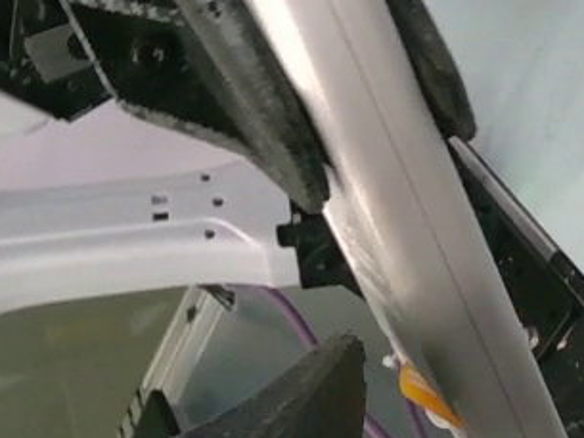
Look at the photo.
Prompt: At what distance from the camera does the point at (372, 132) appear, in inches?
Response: Somewhere near 5 inches.

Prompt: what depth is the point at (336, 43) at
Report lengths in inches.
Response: I'd estimate 4 inches.

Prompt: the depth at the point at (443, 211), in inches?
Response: 5 inches.

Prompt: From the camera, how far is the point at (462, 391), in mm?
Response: Somewhere near 127 millimetres.

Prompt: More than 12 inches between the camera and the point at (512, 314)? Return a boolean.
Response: false

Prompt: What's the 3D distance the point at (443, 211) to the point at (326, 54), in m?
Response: The distance is about 0.03 metres.

